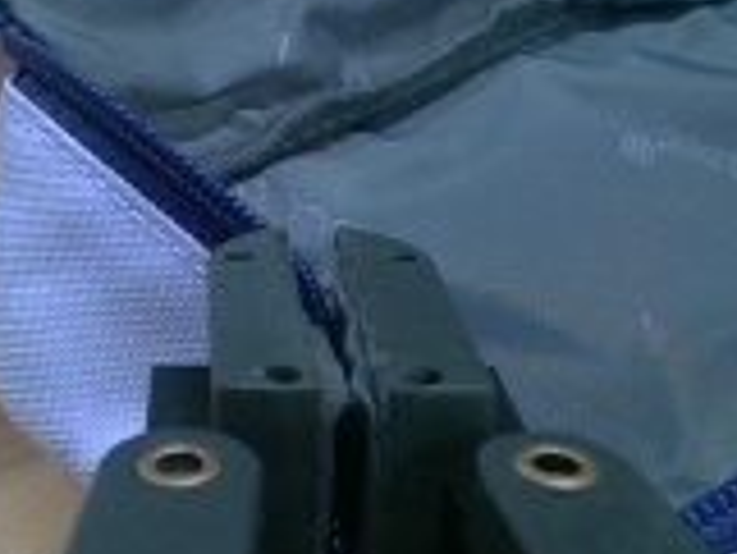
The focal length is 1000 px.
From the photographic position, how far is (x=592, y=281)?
0.571 ft

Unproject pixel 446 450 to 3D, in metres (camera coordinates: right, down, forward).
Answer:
(0.006, 0.015, 0.086)

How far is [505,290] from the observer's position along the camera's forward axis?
0.170 meters

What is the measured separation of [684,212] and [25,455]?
14.2 cm

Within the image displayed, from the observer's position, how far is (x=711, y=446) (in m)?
0.153

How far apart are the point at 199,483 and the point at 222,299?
28 mm

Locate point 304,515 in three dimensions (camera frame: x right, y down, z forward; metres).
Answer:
(-0.006, 0.021, 0.085)

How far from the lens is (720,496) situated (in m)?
0.113

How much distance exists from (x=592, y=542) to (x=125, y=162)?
8.6 centimetres

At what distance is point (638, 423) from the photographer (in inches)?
6.09

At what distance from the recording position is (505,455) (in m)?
0.079

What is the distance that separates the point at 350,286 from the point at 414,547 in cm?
2.9

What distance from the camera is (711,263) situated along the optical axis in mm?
181

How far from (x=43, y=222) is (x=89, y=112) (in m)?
0.020

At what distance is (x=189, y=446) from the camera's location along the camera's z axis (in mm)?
77

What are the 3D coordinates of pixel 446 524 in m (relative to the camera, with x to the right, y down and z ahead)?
(0.007, 0.021, 0.086)

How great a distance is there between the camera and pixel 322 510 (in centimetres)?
8.7
